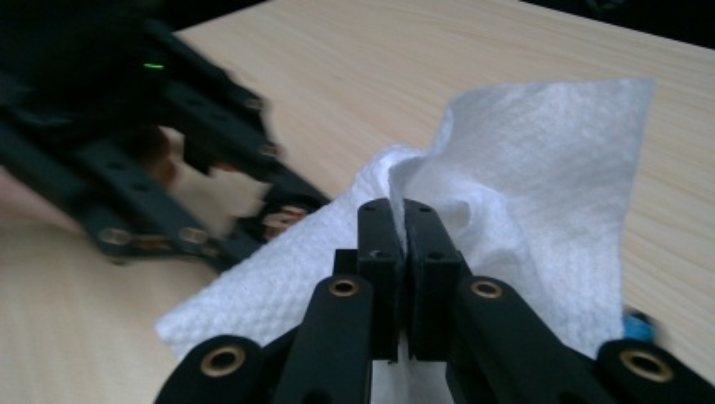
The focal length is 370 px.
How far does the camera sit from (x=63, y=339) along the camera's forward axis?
17.7 cm

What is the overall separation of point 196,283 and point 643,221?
9.64 inches

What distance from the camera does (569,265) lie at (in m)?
0.139

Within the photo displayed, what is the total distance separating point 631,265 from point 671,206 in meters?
0.055

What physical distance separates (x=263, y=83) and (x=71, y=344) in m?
0.242

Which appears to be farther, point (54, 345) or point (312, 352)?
point (54, 345)

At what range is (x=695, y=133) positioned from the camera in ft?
0.807

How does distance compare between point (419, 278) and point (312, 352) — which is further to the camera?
point (419, 278)

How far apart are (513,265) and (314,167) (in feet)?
0.511

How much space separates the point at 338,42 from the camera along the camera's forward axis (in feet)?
1.244

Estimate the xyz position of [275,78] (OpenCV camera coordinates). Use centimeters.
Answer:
(-7.5, -11.4, 33.7)

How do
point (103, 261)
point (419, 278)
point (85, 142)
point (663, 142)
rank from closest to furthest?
point (419, 278) → point (85, 142) → point (103, 261) → point (663, 142)

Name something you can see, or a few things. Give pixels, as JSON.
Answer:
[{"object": "white wipe", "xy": [538, 159]}]

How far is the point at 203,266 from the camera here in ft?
0.659

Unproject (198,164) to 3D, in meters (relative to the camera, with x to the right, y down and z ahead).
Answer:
(-0.076, -0.018, 0.175)

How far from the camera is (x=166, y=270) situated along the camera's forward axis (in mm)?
201

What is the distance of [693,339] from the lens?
15.7 cm

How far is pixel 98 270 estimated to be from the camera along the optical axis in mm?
204
